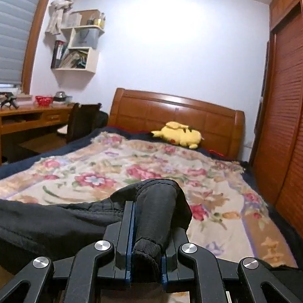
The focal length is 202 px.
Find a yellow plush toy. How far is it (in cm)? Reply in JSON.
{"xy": [179, 134], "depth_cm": 188.6}
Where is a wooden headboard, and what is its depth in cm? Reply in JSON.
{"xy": [176, 114], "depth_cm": 208.2}
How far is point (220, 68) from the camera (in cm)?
194.0
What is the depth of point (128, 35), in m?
2.11
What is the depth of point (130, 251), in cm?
7.6
